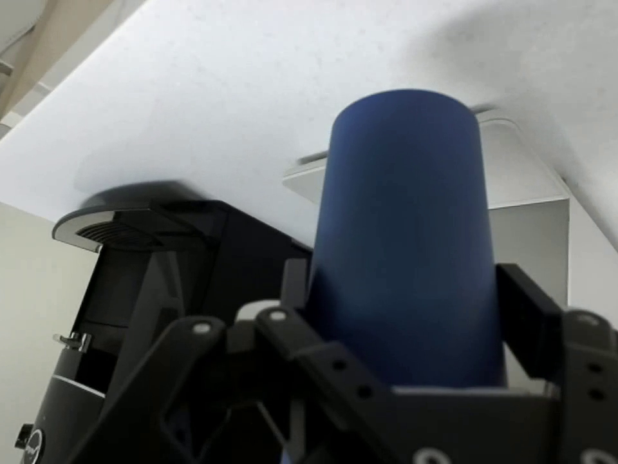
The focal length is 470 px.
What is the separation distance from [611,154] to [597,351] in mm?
236

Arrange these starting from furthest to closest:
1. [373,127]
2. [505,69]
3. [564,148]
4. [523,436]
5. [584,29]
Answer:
[564,148] → [505,69] → [584,29] → [373,127] → [523,436]

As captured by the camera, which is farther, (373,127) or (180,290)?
(180,290)

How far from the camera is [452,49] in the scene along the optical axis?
236 millimetres

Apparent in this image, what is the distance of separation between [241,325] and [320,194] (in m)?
0.257

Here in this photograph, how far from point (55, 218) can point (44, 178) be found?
0.169 metres

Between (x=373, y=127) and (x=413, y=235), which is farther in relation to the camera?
(x=373, y=127)

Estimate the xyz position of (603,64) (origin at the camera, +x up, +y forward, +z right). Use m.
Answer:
(0.080, 0.224, 0.141)

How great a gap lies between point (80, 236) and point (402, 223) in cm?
55.3

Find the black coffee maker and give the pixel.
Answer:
[176, 310]

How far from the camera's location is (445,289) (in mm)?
139

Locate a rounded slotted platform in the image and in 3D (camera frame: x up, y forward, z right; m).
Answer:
[118, 234], at (-0.003, 0.546, -0.219)

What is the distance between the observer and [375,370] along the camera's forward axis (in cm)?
13.1

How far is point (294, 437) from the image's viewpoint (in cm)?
10.5

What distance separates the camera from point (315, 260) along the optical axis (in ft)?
0.541

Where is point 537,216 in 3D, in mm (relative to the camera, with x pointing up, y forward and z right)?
(11, 314, 153)

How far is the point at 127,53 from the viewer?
29.5cm

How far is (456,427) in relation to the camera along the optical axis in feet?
0.280

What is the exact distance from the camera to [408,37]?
23.4cm
